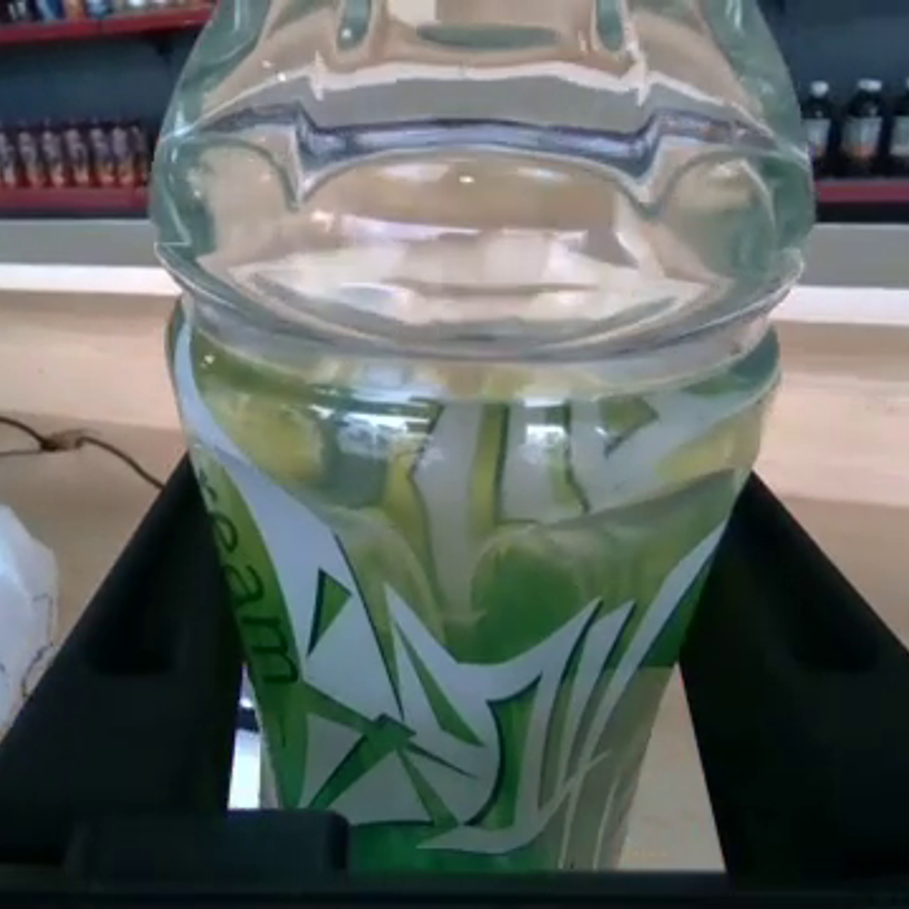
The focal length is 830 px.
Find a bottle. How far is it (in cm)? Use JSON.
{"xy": [864, 112], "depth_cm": 165.2}
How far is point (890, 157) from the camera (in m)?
1.670
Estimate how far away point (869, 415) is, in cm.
48.4
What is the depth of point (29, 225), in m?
0.721
